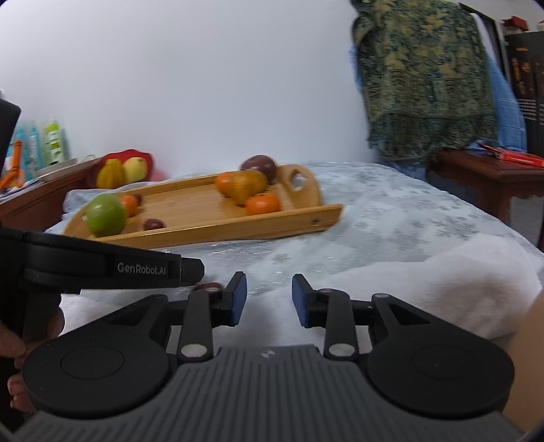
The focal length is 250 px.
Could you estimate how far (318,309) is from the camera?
0.307ft

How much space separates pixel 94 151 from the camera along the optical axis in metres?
0.745

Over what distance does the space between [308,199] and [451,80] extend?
0.757 metres

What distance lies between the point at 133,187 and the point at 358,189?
0.504 m

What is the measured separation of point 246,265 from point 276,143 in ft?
2.036

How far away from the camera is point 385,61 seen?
601mm

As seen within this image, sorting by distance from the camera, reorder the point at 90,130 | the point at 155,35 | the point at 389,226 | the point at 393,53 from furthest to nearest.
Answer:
the point at 90,130, the point at 155,35, the point at 393,53, the point at 389,226

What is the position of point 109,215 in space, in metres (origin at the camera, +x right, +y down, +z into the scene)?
(-0.188, -0.002, 0.254)

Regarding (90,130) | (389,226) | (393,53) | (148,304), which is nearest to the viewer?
(148,304)

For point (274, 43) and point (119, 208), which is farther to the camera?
point (274, 43)

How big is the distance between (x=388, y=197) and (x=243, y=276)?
0.285 meters

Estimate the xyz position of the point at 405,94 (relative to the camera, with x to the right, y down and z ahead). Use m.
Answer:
(0.393, -0.355, 0.595)

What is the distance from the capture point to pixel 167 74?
0.677 meters

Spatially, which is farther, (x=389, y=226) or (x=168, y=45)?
(x=168, y=45)

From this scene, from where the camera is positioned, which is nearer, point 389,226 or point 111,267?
point 111,267

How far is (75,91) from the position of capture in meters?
0.652

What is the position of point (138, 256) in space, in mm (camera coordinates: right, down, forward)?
(-59, 18, 103)

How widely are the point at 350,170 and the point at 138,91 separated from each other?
2.328ft

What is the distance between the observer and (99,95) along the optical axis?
67.3cm

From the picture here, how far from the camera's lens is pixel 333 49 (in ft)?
2.197

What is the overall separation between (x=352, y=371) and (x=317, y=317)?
0.151 feet

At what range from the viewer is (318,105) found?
738 millimetres

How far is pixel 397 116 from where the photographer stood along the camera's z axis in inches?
23.77
